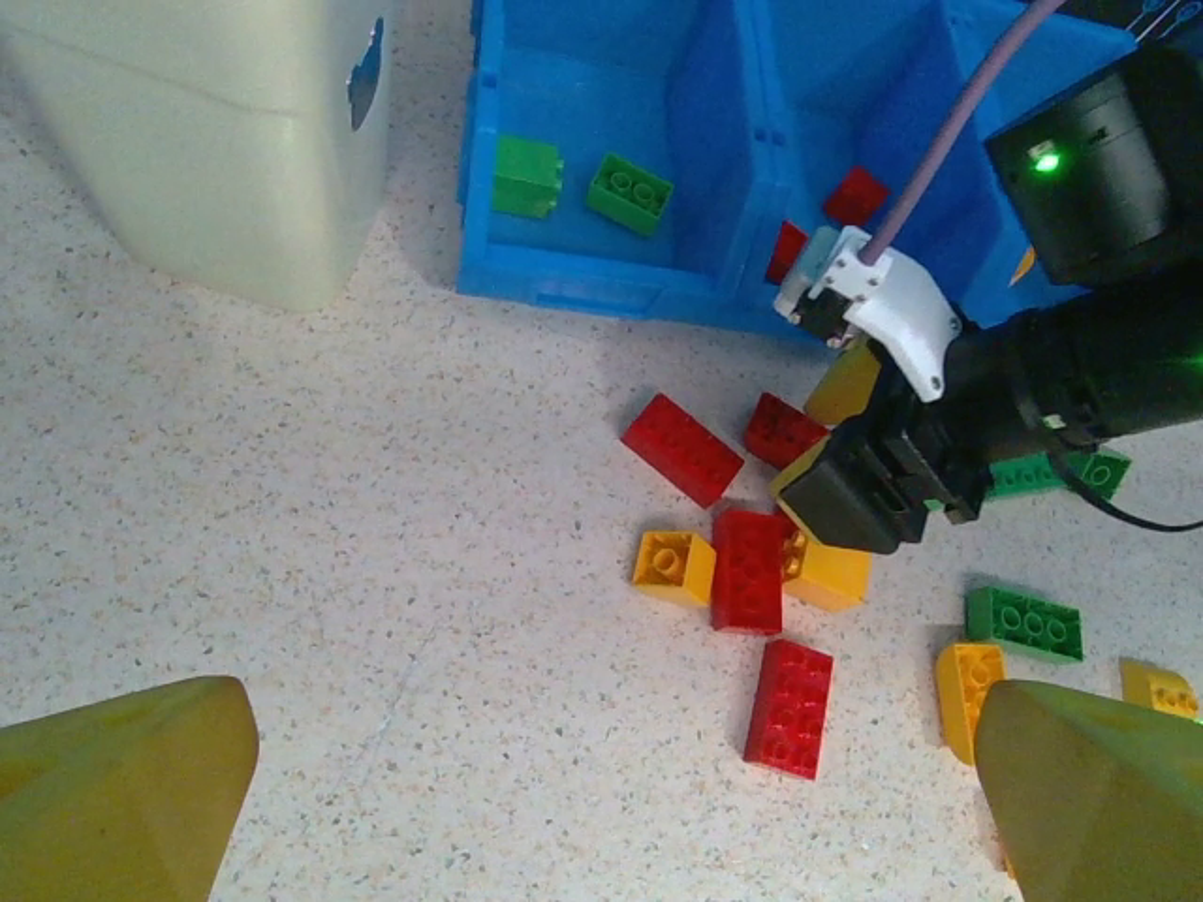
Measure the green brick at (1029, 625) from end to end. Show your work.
Real size ≈ 7.0 cm
Opposite edges: (967, 609), (1081, 640)
Size in pixels = √((1081 - 967)² + (640 - 609)²) = 118 px
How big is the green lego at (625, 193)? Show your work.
Real size ≈ 4.8 cm
Opposite edges: (595, 178), (662, 212)
Size in pixels = √((662 - 595)² + (212 - 178)²) = 75 px
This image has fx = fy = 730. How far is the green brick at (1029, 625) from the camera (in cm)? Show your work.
Depth = focal length × real size / size in pixels = 730 × 7.0 / 118 = 43.3 cm
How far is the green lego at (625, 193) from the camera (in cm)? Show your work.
Depth = focal length × real size / size in pixels = 730 × 4.8 / 75 = 46.7 cm
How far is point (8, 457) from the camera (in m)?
0.338
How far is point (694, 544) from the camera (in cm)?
38.1
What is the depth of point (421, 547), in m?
0.372
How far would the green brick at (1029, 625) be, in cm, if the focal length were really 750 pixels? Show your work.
Depth = focal length × real size / size in pixels = 750 × 7.0 / 118 = 44.5 cm
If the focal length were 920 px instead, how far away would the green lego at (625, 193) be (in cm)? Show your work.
Depth = focal length × real size / size in pixels = 920 × 4.8 / 75 = 58.9 cm
